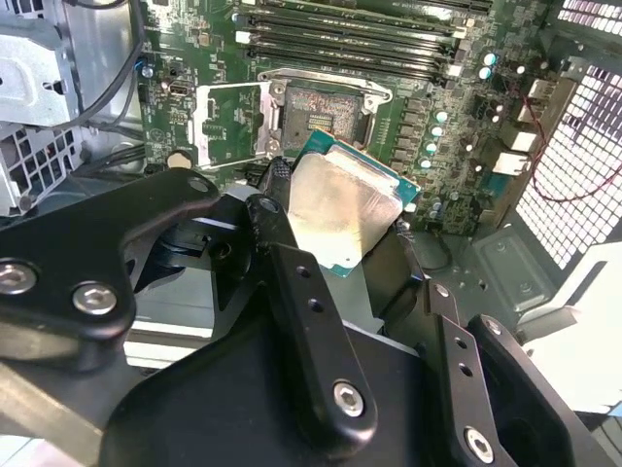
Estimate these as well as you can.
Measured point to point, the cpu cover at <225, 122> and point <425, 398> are 27.6 cm apart.
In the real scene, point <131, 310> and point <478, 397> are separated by 6.8 cm, point to point.
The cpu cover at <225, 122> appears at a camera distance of 30.9 cm.
